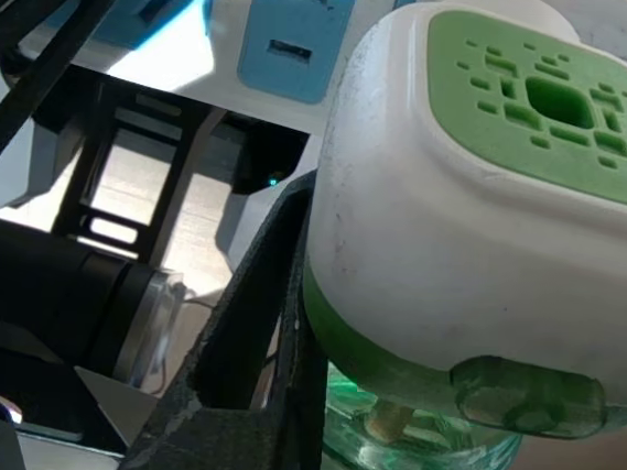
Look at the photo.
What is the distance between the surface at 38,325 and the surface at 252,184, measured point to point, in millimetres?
Approximately 556 millimetres.

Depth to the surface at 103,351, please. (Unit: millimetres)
422 millimetres, roughly.

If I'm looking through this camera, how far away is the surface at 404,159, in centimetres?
Roughly 8.1 centimetres.

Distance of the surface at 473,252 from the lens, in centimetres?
Its depth is about 7.8 centimetres.

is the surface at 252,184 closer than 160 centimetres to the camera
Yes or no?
Yes.

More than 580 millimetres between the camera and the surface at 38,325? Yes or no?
No.

